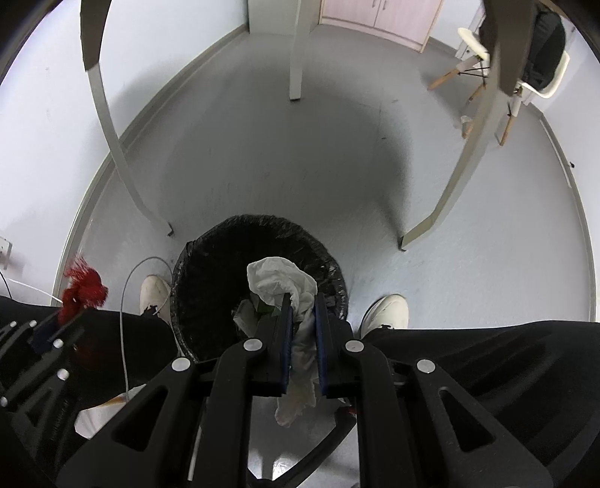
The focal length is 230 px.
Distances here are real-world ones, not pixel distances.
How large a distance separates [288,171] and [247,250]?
13.32 inches

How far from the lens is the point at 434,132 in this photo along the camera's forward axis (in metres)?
0.758

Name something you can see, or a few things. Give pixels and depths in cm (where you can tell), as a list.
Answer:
- crumpled white tissue (279, 280): 11.8 cm
- thin white cable (120, 319)
- net bag (84, 289)

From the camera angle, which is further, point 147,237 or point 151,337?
point 147,237

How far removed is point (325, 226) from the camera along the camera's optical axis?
0.586m

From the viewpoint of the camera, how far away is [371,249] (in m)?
0.575

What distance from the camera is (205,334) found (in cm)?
33.5

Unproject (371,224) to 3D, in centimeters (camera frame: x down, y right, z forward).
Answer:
(-6.0, 17.3, 59.7)

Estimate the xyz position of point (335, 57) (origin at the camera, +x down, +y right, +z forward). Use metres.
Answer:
(-0.990, 0.152, 0.906)

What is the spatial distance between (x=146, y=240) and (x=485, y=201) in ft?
3.757

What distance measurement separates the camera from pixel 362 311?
1.722 feet

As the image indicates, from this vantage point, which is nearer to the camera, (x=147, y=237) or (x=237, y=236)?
(x=237, y=236)

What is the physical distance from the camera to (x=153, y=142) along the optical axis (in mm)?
649

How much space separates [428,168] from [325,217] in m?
0.428

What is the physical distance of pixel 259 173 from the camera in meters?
0.626

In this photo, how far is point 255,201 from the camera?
1.960 feet

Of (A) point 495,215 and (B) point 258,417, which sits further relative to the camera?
(A) point 495,215

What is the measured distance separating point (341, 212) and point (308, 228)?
0.333ft
